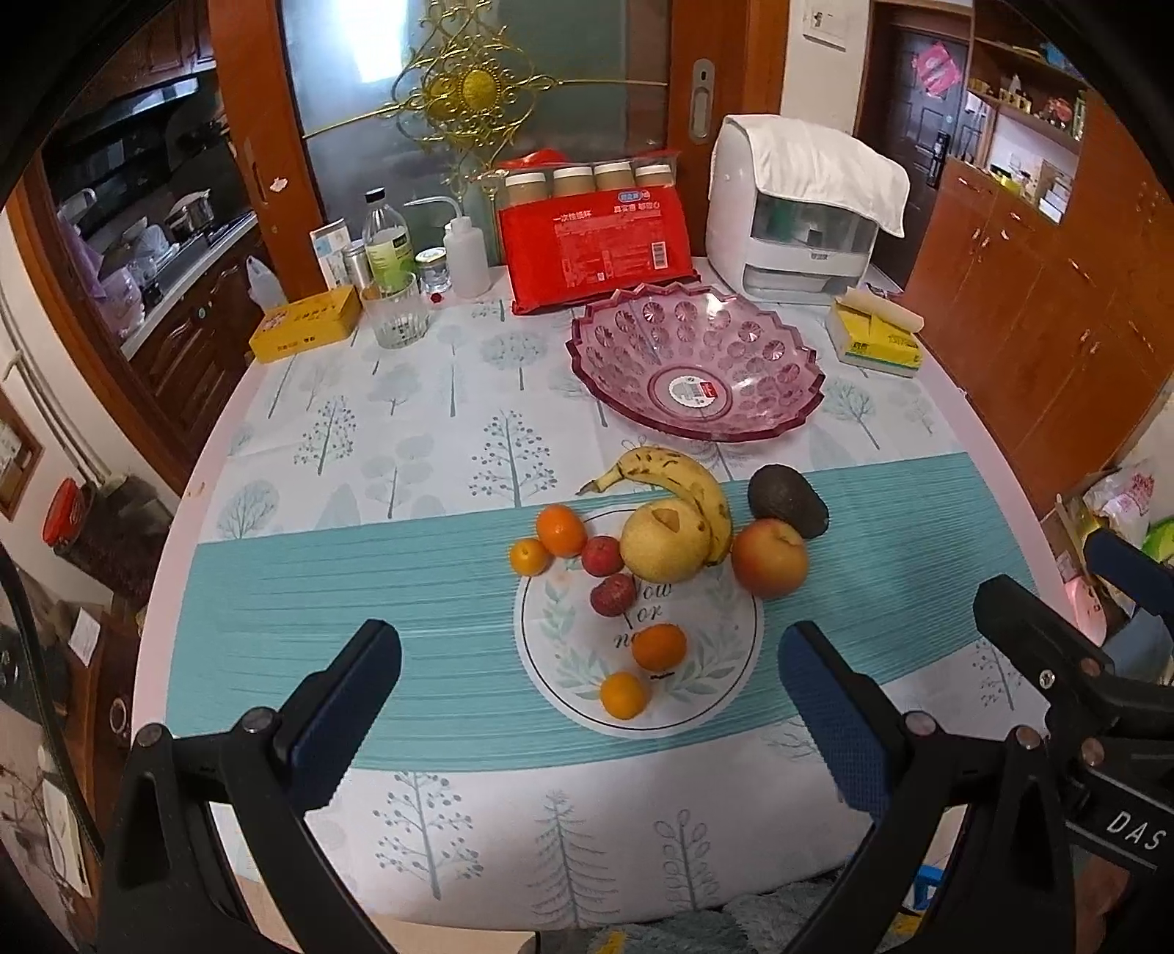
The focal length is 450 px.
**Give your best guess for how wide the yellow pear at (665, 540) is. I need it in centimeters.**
Around 7.1 centimeters across.

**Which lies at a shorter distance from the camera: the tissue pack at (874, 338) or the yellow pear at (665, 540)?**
The yellow pear.

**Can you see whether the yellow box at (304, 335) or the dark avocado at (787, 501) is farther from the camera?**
Farther: the yellow box

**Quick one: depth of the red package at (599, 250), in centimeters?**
Its depth is about 55.8 centimeters.

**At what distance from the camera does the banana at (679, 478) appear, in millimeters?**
Close to 401 millimeters.

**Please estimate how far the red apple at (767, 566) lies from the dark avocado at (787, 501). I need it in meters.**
0.069 meters

